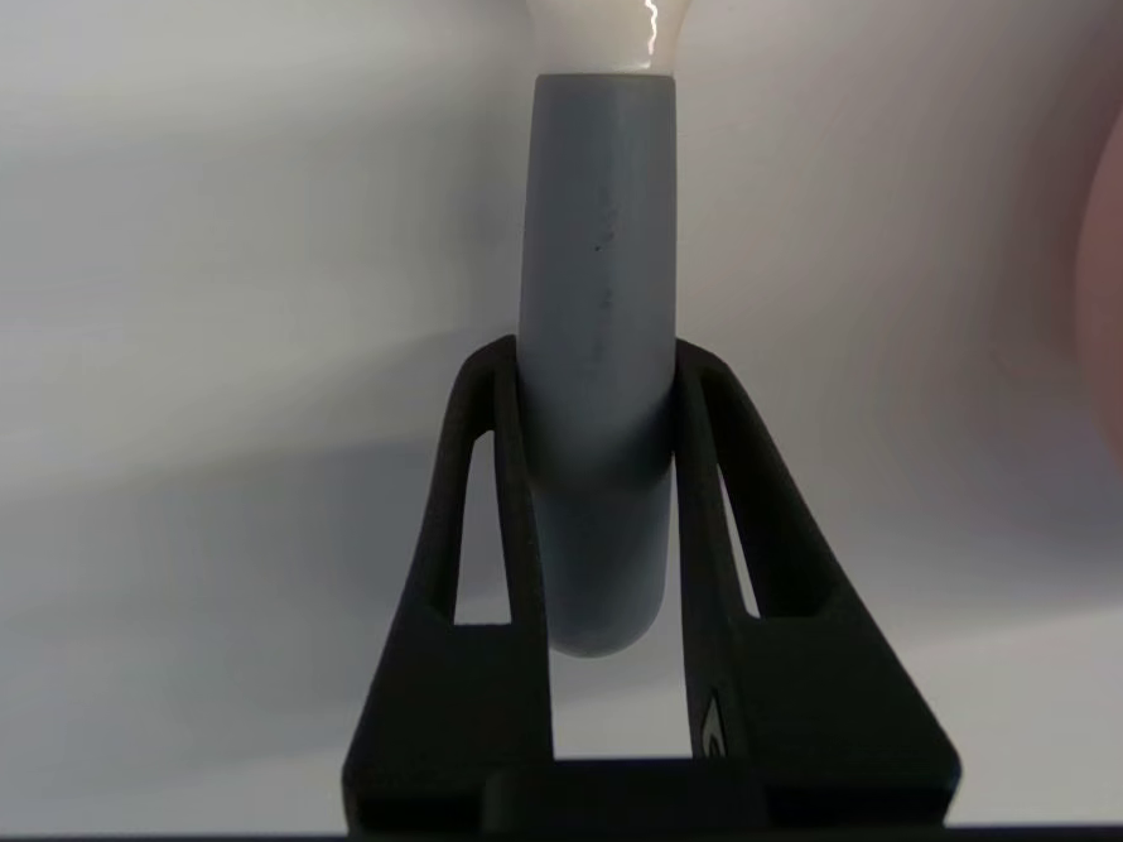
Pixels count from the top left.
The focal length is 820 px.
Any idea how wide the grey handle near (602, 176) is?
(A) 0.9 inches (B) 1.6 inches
(A) 0.9 inches

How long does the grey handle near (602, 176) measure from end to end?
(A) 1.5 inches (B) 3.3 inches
(B) 3.3 inches

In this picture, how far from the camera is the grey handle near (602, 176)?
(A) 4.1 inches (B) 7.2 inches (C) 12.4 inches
(A) 4.1 inches

